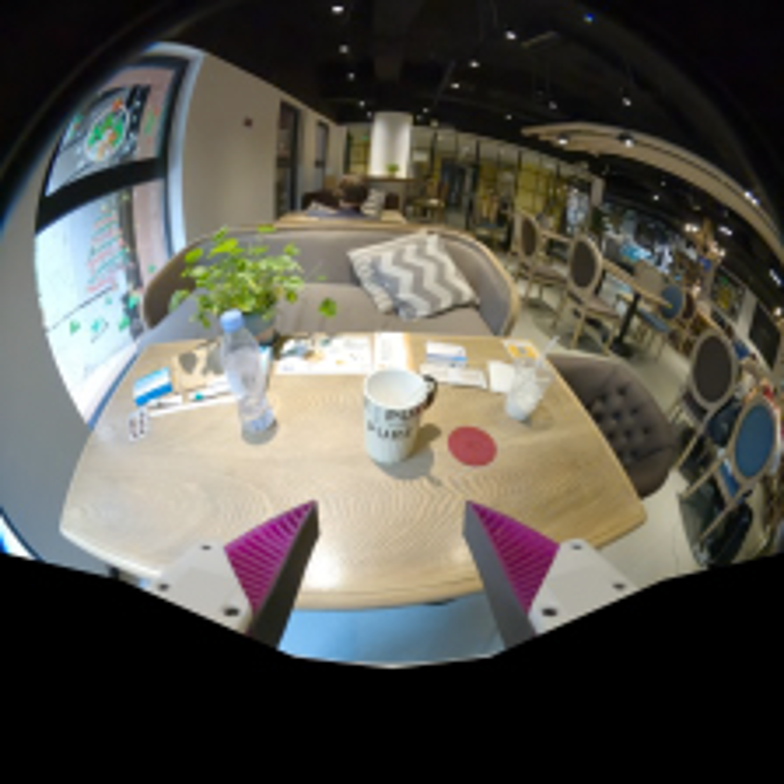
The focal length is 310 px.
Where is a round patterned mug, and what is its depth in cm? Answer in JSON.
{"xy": [397, 418], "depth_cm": 40.5}
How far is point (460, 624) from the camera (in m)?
0.818
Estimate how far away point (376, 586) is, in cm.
32.7
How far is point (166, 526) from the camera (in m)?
0.328
